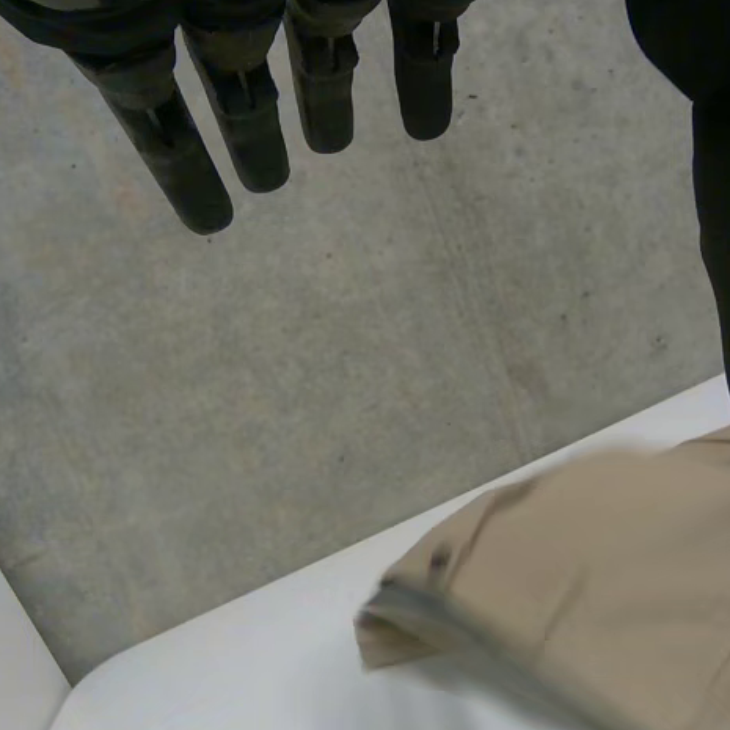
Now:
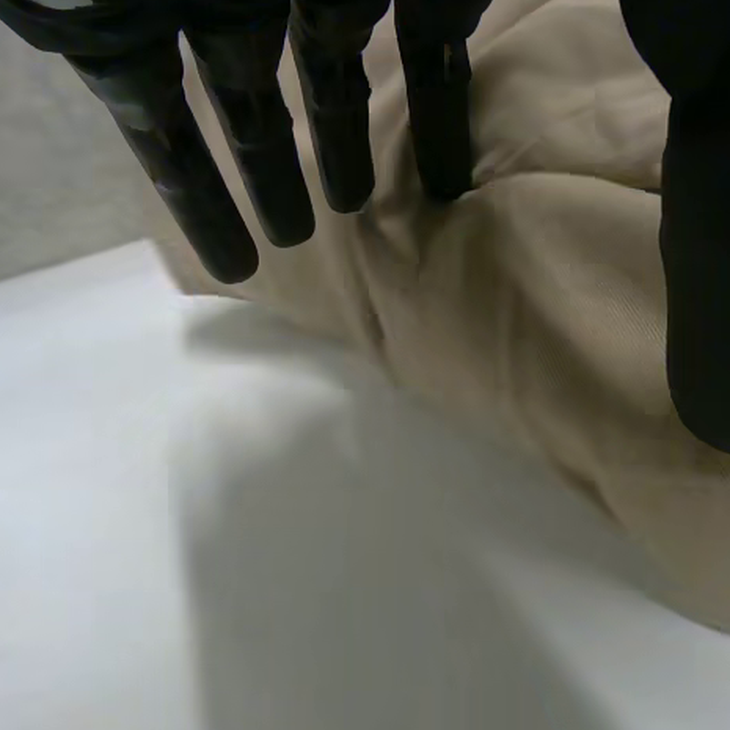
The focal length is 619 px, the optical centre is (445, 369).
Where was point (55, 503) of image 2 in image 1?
out of view
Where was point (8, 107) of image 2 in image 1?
[378, 411]
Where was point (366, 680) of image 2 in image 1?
out of view
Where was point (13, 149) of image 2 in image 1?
[379, 439]
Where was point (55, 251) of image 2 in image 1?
[401, 509]
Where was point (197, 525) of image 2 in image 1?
out of view
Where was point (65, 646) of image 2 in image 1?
out of view
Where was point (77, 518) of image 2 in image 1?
out of view
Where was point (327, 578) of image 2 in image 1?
out of view
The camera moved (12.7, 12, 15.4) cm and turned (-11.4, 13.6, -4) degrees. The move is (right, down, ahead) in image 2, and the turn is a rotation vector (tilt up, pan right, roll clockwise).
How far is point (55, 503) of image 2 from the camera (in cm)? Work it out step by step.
Same point in image 1: out of view, so can't triangulate
Depth ≈ 31.4 cm
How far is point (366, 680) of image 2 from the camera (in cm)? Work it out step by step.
Same point in image 1: out of view, so can't triangulate
Depth ≈ 23.2 cm
